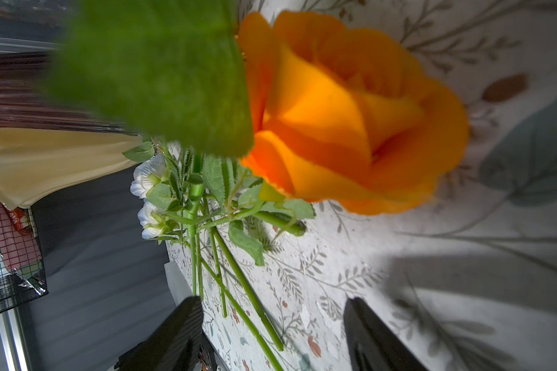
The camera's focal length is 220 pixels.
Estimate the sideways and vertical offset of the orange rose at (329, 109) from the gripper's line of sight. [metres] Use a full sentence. The end effector points straight at the orange rose at (329, 109) after shifting 0.012 m to the right and 0.079 m up.
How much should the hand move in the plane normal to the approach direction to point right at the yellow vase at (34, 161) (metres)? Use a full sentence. The in-plane displacement from the gripper axis to the yellow vase at (34, 161) amounts to 0.359 m to the left and 0.032 m down.
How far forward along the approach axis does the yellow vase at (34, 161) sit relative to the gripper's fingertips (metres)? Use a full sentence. The approach depth from the fingertips to the yellow vase at (34, 161) is about 0.238 m.
